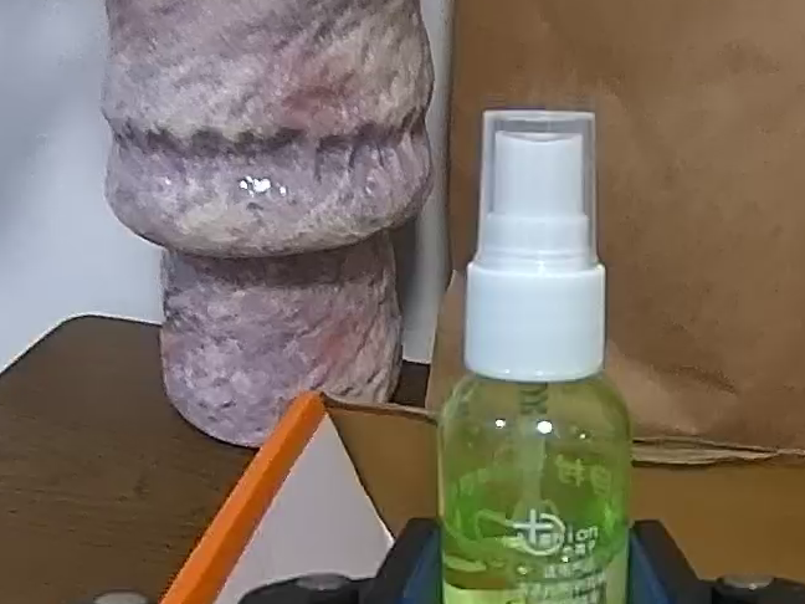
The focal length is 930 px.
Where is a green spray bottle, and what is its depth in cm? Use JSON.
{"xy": [534, 542], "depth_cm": 13.3}
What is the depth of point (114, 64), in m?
0.308
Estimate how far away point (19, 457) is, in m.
0.352
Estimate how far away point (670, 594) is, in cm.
11.3
